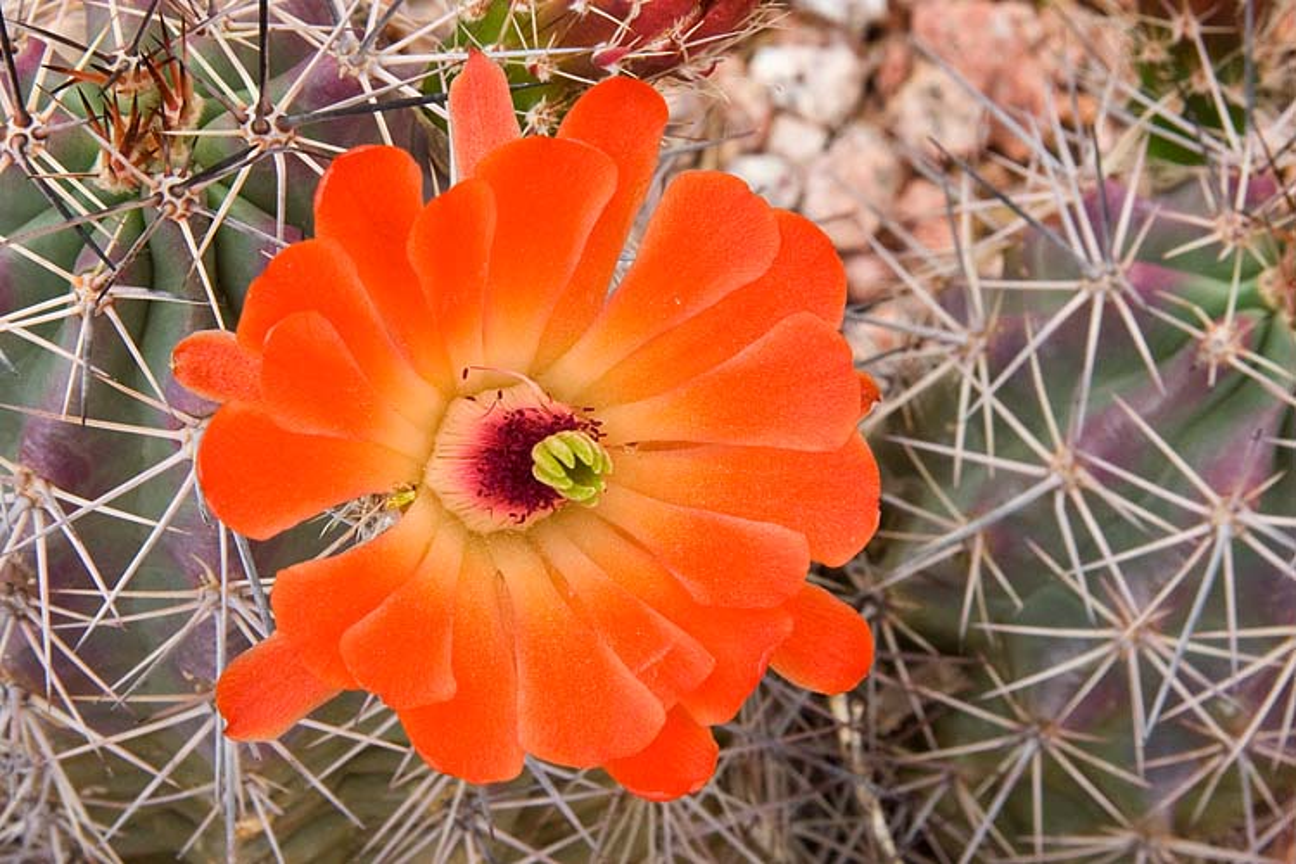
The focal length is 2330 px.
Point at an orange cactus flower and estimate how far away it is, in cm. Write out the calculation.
Pixel: (546, 448)
Opposite edges: (391, 147), (702, 785)
Span in pixels = √((702 - 391)² + (785 - 147)²) = 710 px
Real span ≈ 6.2 cm
Depth = focal length · real span / span in pixels = 2330 · 6.2 / 710 = 20.3 cm
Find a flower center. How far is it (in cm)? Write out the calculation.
Pixel: (514, 458)
Opposite edges: (427, 465), (605, 451)
Span in pixels = √((605 - 427)² + (465 - 451)²) = 179 px
Real span ≈ 1.6 cm
Depth = focal length · real span / span in pixels = 2330 · 1.6 / 179 = 20.8 cm
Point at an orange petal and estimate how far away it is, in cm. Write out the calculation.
Pixel: (635, 159)
Opposite edges: (548, 363), (635, 80)
Span in pixels = √((635 - 548)² + (363 - 80)²) = 296 px
Real span ≈ 2.6 cm
Depth = focal length · real span / span in pixels = 2330 · 2.6 / 296 = 20.5 cm
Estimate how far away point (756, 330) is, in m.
0.209
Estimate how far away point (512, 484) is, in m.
0.209
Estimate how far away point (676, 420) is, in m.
0.214
